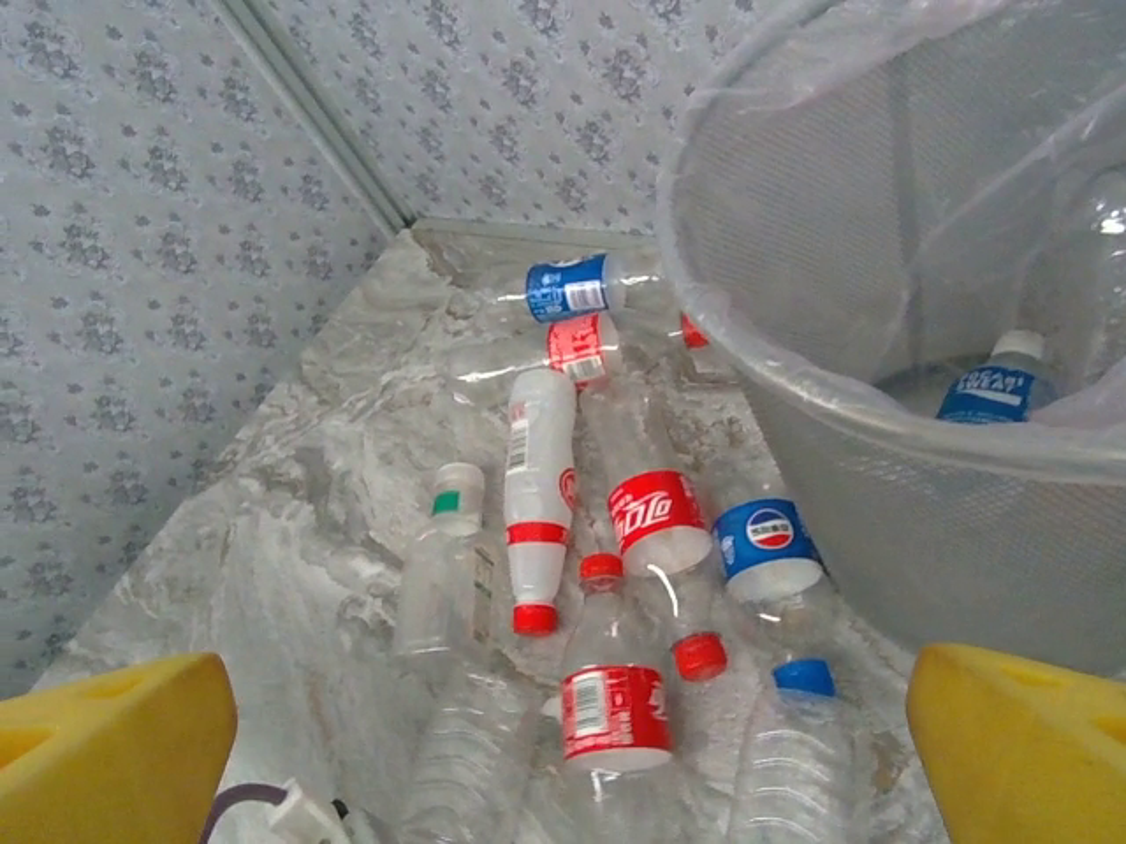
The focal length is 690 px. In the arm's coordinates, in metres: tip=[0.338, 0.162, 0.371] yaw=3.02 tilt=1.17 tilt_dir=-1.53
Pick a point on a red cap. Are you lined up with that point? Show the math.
Red cap: pixel (701, 654)
Where the gripper would land, going straight down: below the picture
Error right in the picture ~ -0.040 m
Error up in the picture ~ 0.120 m
Picture right, in the arm's axes = (cos(yaw), sin(yaw)) = (cos(3.02), sin(3.02)) = (-0.993, 0.121)
Picture up, in the arm's axes = (-sin(yaw), cos(yaw)) = (-0.121, -0.993)
Move = error right * picture right + error up * picture up = -0.040 * (-0.993, 0.121) + 0.120 * (-0.121, -0.993) = (0.025, -0.124) m
Goal = tip + move = (0.338, 0.162) + (0.025, -0.124) = (0.363, 0.038) m
Length of the move = sqrt(0.025**2 + (-0.124)**2) = 0.126 m
Lined up (within 0.02 m)? 0.126 >= 0.02, so no
